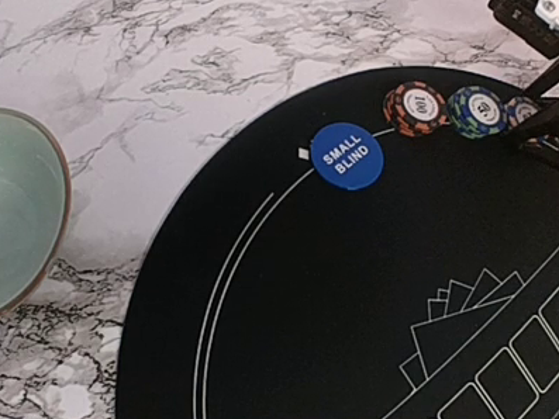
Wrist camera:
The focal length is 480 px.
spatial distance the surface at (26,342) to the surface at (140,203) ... 11.0 centimetres
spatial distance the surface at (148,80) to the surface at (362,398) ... 25.1 centimetres
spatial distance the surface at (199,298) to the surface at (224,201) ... 6.2 centimetres
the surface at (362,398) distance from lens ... 25.7 centimetres
